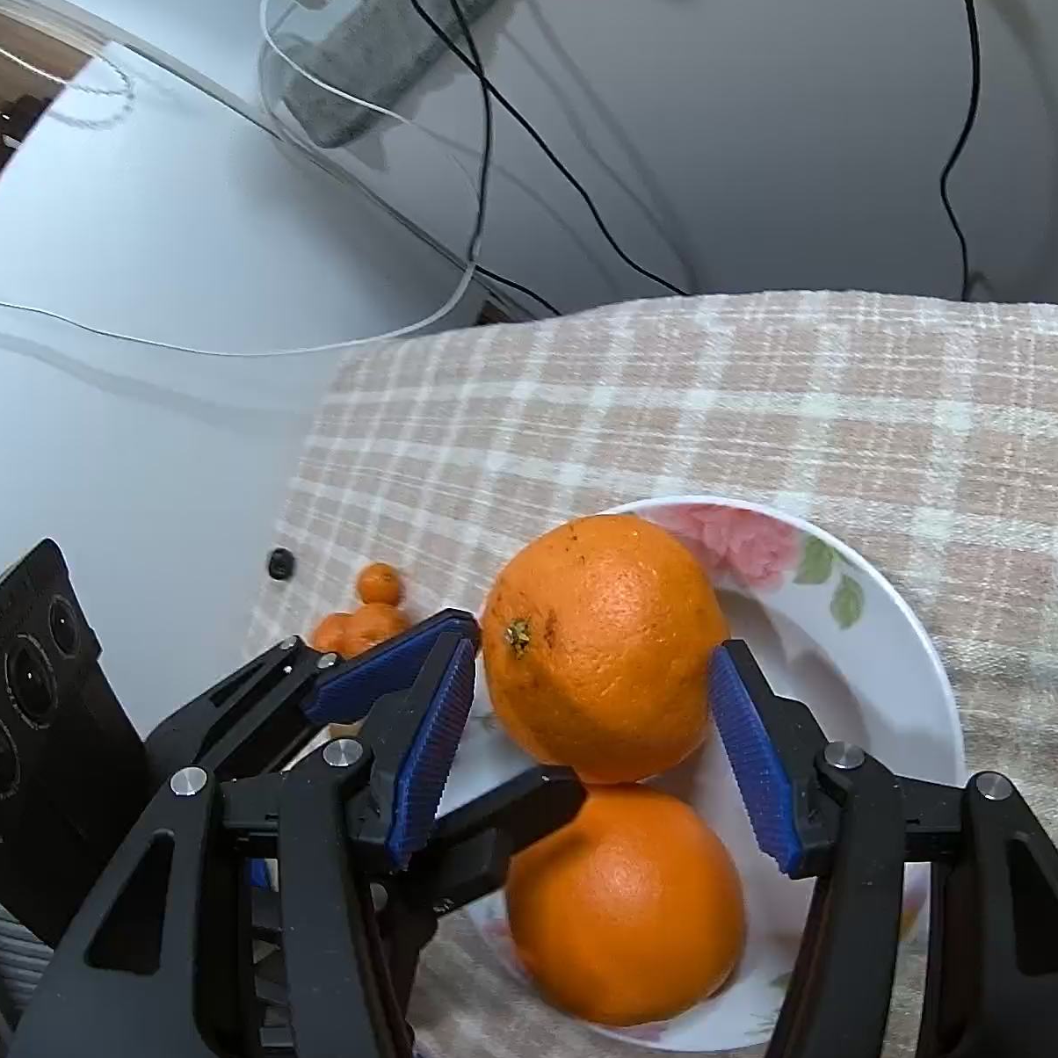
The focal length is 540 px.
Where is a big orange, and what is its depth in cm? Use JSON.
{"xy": [603, 625], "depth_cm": 11.6}
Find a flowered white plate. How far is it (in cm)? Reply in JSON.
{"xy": [836, 641], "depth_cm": 13.1}
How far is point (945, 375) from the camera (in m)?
0.150
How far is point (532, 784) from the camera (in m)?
0.093
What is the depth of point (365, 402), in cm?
38.0
